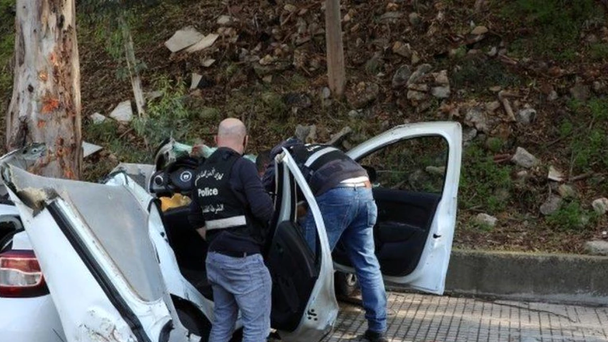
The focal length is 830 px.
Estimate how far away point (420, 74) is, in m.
10.109
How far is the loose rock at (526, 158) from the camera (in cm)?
871.9
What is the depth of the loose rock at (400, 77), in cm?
1025.8
